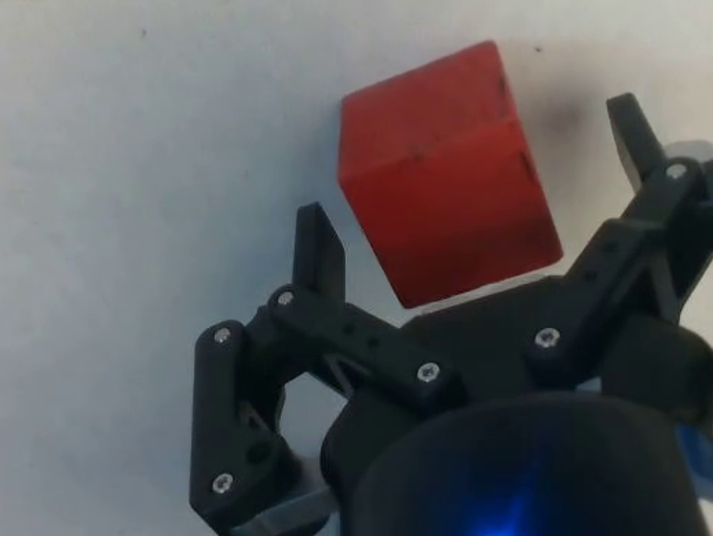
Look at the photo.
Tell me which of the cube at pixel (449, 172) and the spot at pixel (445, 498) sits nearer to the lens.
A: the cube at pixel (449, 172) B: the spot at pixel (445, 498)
B: the spot at pixel (445, 498)
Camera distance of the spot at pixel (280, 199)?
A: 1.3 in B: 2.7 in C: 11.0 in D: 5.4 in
C: 11.0 in
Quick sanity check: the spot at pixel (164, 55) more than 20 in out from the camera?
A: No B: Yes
A: No
